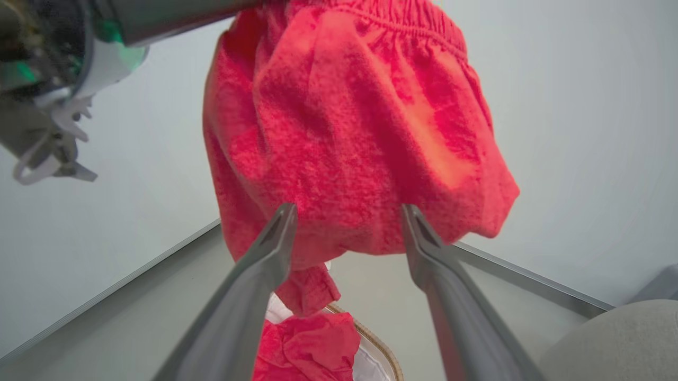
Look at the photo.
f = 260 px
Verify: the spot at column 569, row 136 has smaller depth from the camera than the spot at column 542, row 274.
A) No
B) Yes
B
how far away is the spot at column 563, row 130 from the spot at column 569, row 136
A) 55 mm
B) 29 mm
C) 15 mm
C
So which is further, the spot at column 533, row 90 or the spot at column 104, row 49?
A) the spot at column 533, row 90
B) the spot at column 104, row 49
A
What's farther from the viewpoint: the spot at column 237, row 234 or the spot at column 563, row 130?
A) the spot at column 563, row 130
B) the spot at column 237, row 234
A
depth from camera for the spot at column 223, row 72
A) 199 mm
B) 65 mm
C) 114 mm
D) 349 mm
C
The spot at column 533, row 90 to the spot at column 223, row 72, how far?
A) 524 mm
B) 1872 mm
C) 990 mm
A
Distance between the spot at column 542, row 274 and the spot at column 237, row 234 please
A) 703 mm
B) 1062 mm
A
